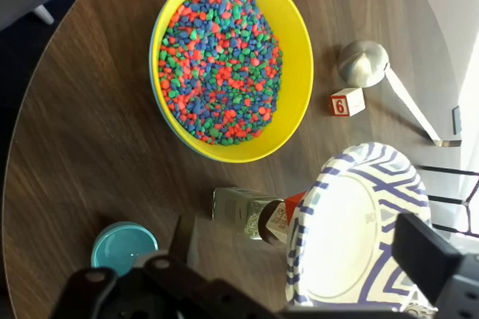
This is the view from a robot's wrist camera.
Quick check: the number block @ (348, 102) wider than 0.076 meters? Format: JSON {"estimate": false}
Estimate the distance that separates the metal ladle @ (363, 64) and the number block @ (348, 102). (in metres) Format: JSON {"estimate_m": 0.048}
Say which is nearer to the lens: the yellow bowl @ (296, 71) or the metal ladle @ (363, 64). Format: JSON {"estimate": "yellow bowl"}
